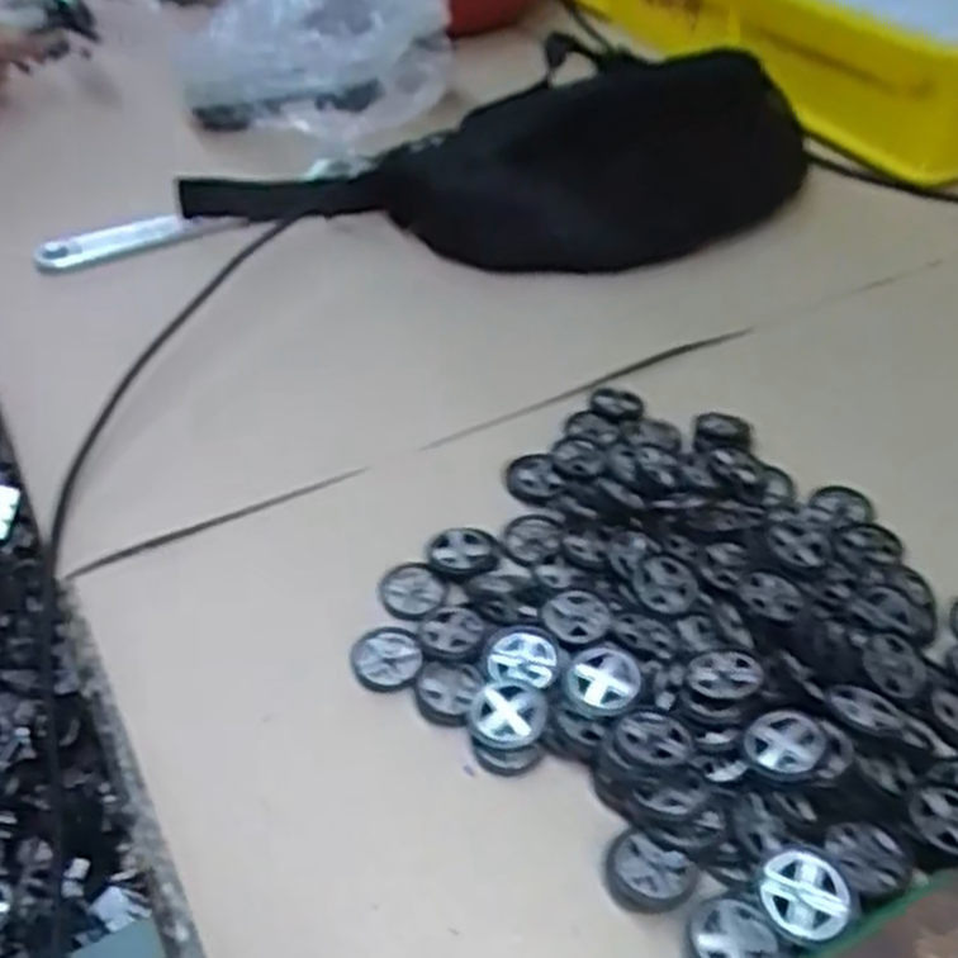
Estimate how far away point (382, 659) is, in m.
0.379
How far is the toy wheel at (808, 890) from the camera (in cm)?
30.2
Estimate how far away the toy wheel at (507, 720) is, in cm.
35.7
